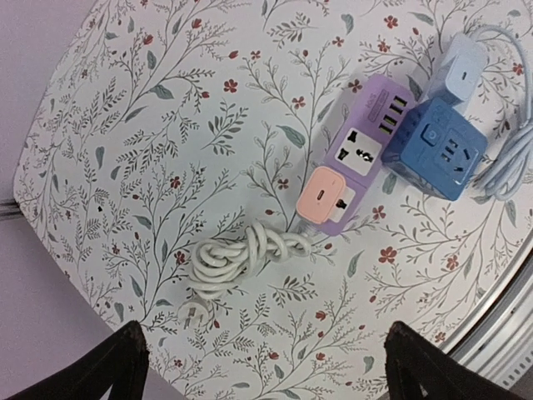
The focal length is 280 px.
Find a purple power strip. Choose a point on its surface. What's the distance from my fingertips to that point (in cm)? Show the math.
Where the fingertips would meet: pixel (265, 343), depth: about 9.3 cm
Purple power strip: pixel (381, 107), depth: about 23.7 cm
Ahead = object depth - fingertip depth = 23.7 - 9.3 = 14.4 cm
Right of the fingertips: about 10.7 cm
Down from the fingertips: about -13.4 cm
Total distance = sqrt(ahead^2 + right^2 + down^2) = sqrt(14.4^2 + 10.7^2 + (-13.4)^2) = 22.4 cm
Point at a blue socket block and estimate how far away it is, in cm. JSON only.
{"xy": [435, 149], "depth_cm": 17.8}
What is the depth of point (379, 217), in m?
0.273
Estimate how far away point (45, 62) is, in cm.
34.4
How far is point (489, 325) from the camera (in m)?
0.245
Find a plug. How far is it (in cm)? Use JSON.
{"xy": [193, 312], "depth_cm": 32.0}
